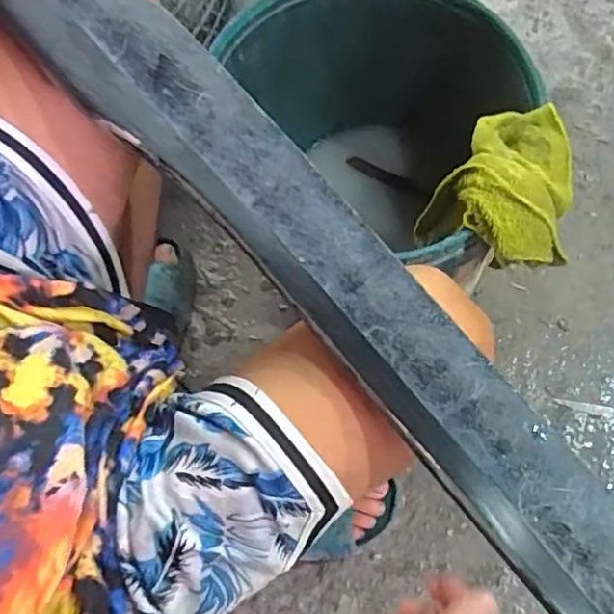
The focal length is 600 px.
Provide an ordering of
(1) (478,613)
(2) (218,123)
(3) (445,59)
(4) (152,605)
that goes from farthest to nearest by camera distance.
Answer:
(3) (445,59), (2) (218,123), (4) (152,605), (1) (478,613)

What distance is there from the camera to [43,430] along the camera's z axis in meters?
0.402

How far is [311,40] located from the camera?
715 mm

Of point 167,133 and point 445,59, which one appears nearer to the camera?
point 167,133

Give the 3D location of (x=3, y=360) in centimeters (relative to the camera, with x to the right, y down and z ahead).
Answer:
(-19.4, 3.9, 45.0)

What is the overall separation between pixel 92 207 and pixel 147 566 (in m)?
0.295

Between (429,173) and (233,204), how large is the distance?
1.399 ft

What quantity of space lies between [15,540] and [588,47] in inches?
39.37

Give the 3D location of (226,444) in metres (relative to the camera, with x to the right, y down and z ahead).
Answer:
(-0.047, 0.089, 0.394)

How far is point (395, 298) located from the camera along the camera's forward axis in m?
0.379

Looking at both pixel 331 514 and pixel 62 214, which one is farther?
pixel 62 214

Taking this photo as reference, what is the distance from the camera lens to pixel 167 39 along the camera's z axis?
471 millimetres

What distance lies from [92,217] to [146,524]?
26.9 centimetres

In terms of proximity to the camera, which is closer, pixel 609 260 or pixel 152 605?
pixel 152 605

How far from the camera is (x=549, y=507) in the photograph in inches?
12.80

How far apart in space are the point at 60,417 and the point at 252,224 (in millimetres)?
172

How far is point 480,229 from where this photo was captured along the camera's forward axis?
1.598 feet

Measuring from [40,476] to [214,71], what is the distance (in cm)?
28.5

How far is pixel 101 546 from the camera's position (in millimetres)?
403

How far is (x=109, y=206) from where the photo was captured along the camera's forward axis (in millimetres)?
565

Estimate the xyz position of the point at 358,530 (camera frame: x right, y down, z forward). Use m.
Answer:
(0.064, 0.268, 0.698)

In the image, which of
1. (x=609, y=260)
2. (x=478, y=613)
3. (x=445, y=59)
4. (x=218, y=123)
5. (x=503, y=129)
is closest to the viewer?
(x=478, y=613)

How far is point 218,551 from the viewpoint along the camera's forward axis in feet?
1.290
